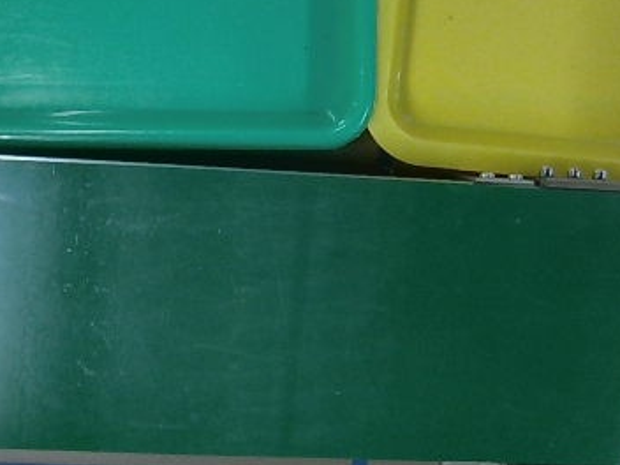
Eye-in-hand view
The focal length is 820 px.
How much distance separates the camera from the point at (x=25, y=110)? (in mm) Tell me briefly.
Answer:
About 467 millimetres.
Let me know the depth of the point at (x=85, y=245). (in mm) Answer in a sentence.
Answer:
The camera is 410 millimetres from the point at (x=85, y=245).
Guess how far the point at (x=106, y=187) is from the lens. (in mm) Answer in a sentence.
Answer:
It's 406 millimetres away.
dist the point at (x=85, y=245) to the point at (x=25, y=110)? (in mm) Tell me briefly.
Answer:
Straight line: 106 millimetres.
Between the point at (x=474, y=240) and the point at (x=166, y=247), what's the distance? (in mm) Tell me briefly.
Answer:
Around 156 millimetres, point to point.
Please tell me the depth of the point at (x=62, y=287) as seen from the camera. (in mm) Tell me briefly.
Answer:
Approximately 412 millimetres.
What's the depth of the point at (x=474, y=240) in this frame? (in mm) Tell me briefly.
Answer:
Depth: 418 millimetres.
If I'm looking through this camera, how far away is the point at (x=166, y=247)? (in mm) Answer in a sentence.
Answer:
That's 412 millimetres.
